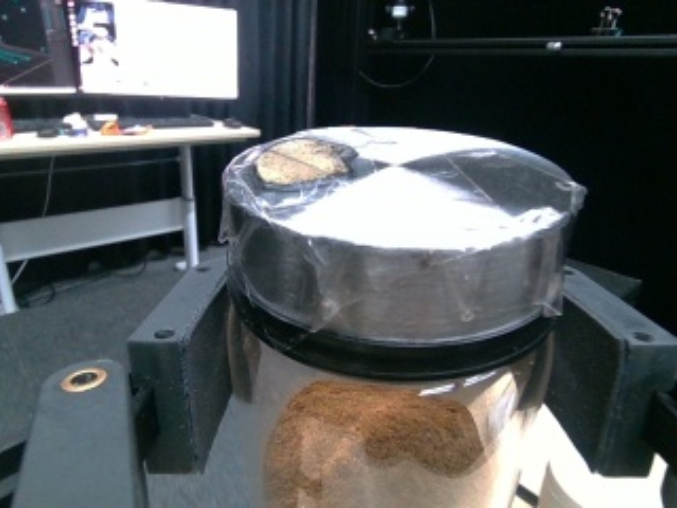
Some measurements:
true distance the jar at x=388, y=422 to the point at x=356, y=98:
1.45 meters.
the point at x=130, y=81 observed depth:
1.68 meters.
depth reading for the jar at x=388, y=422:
0.07 meters.
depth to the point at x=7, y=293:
1.51 meters.
